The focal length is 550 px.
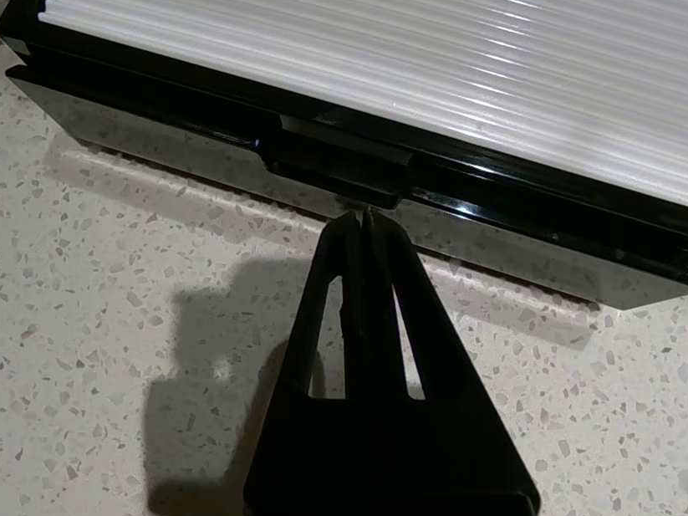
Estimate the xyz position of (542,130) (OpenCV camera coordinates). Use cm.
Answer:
(5.5, -3.5, 15.4)

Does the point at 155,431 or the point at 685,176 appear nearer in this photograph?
the point at 685,176

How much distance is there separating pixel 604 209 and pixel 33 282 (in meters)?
0.198

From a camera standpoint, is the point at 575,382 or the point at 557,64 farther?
the point at 575,382

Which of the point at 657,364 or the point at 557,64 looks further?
the point at 657,364

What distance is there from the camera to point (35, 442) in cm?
19.0

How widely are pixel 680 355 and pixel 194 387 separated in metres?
0.180

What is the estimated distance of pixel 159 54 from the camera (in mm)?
154

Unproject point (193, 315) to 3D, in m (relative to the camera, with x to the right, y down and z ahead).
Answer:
(-0.057, 0.022, 0.203)

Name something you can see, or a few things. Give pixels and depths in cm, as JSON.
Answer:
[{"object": "notch", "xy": [336, 170], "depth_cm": 16.7}]

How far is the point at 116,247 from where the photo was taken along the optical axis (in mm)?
209

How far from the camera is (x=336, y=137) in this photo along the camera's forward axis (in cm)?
15.5

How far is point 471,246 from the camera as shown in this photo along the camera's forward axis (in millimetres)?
181

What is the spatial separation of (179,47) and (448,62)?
7.8cm

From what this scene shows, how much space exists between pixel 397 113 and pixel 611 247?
2.79 inches

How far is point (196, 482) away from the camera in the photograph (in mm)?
189

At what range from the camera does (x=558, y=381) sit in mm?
203

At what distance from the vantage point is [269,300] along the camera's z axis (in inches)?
8.10
